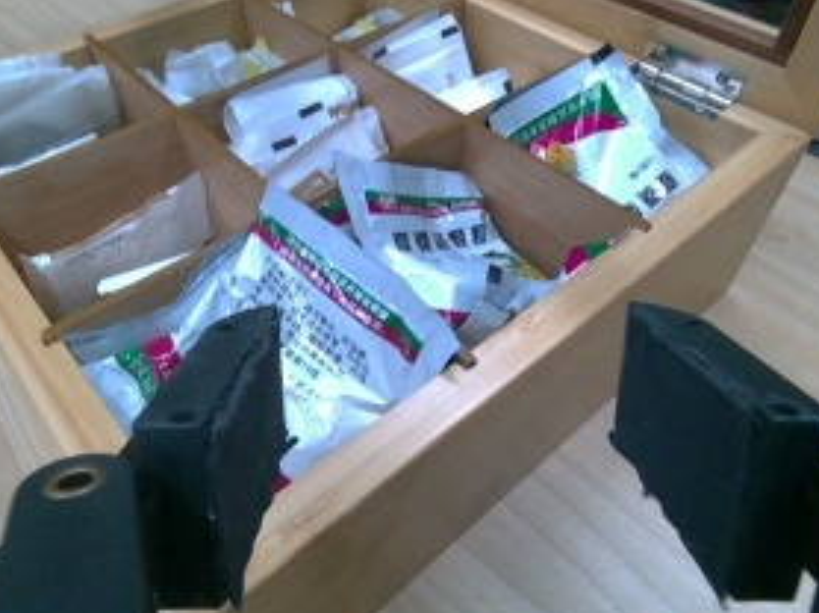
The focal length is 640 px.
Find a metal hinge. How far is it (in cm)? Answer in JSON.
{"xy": [679, 75], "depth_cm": 23.0}
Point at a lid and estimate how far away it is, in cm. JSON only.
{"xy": [796, 45], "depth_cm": 20.6}
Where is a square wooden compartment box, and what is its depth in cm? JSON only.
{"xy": [363, 520], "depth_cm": 13.2}
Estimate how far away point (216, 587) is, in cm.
7.0
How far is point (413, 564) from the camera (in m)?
0.178
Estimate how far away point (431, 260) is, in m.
0.182
